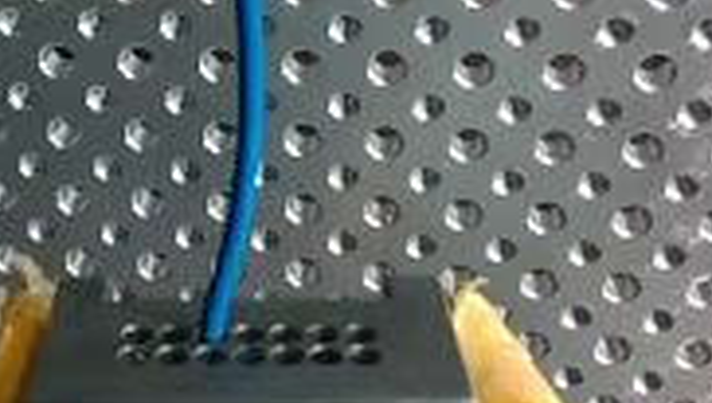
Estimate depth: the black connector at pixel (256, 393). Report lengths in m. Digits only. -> 0.106
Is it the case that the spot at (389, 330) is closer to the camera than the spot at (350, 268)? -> yes
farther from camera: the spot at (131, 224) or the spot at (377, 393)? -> spot at (131, 224)
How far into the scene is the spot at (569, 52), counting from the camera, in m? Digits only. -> 0.276
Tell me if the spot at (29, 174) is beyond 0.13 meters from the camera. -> yes
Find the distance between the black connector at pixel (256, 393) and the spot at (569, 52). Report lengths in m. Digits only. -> 0.186
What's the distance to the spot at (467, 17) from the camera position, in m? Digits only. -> 0.272
